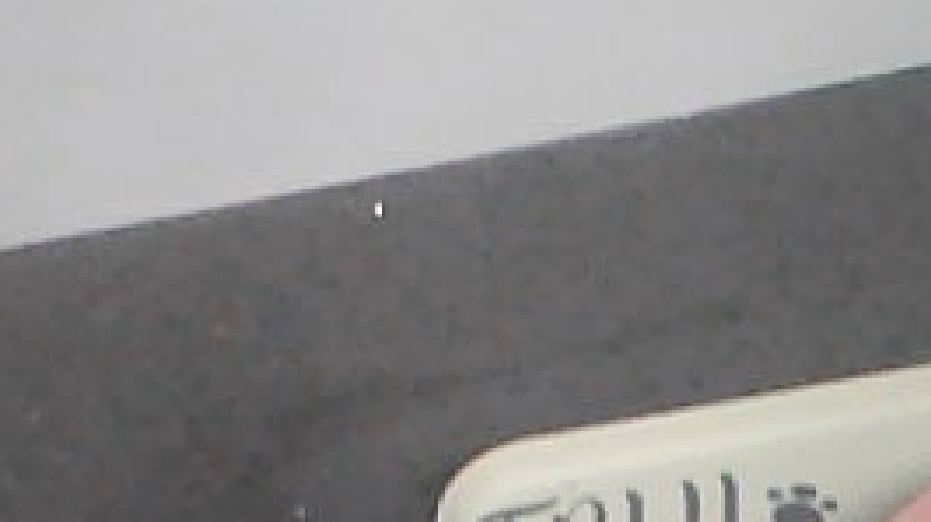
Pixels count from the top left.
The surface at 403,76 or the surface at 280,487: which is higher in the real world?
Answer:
The surface at 403,76.
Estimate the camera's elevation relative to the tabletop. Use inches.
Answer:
Approx. 15 in.
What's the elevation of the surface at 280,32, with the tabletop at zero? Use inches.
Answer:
Approx. 3 in.
